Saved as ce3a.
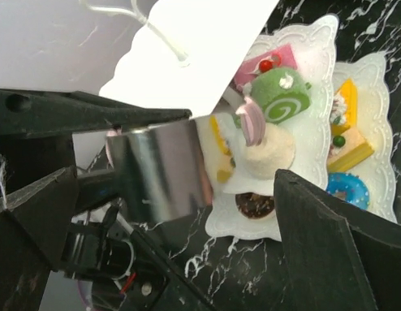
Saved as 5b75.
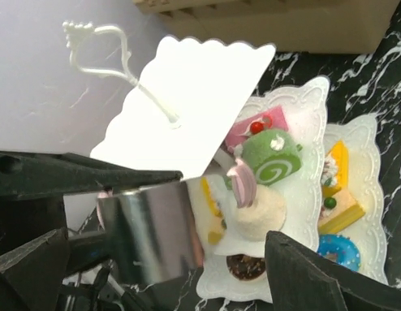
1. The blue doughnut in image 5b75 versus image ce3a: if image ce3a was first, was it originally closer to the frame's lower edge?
No
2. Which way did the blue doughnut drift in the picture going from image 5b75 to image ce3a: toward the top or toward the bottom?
Toward the top
